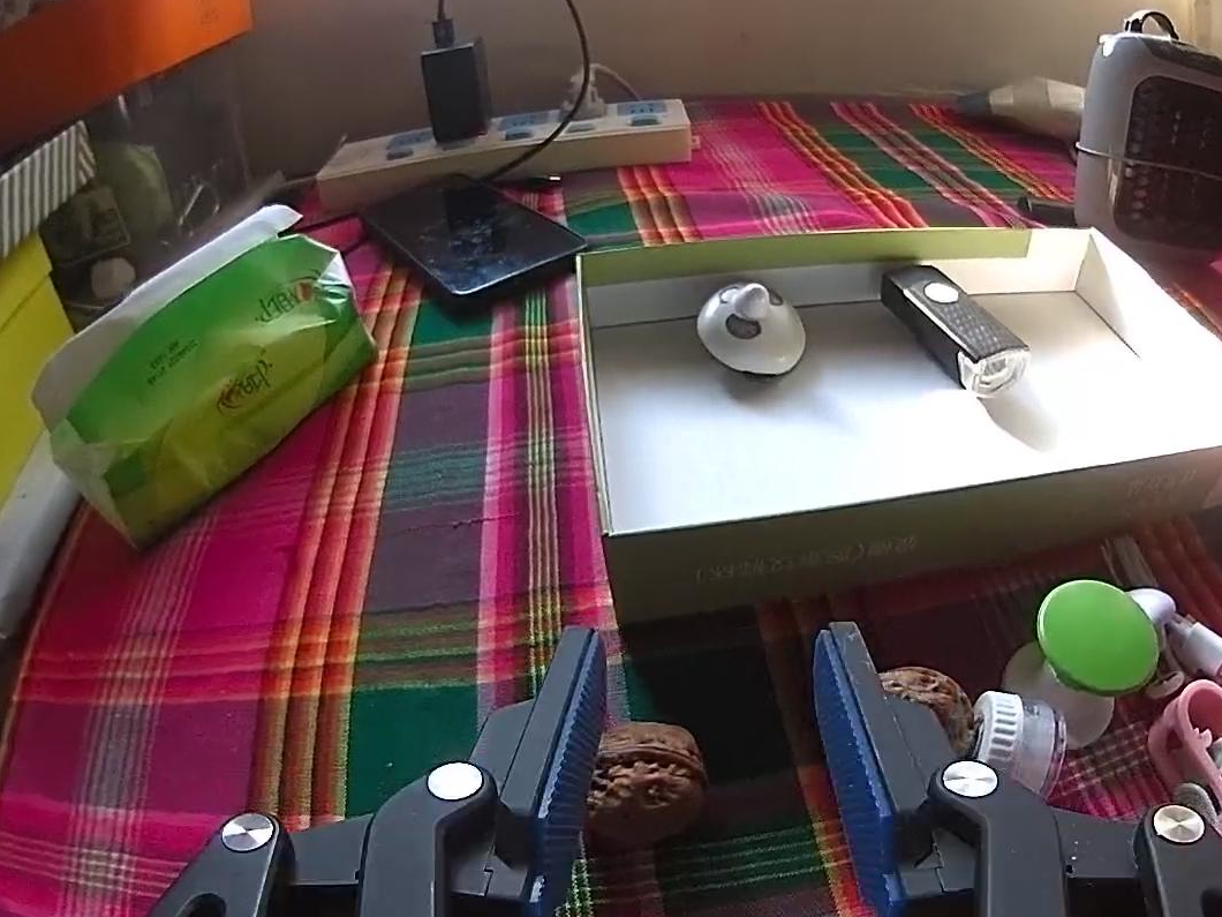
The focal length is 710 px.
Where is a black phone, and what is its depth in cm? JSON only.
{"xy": [475, 243], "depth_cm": 33.0}
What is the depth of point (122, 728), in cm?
15.0
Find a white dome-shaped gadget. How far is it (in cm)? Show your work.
Location: (751, 327)
Endpoints: (709, 298), (796, 363)
Size in the image = √((796 - 709)² + (363 - 298)²) = 109 px
Physical size ≈ 4.0 cm
Depth = focal length × physical size / size in the image = 710 × 4.0 / 109 = 26.1 cm
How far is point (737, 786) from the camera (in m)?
0.154
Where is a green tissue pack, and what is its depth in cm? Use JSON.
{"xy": [225, 348], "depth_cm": 22.0}
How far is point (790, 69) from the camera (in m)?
0.549
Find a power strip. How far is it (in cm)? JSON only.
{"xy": [366, 171], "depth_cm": 39.6}
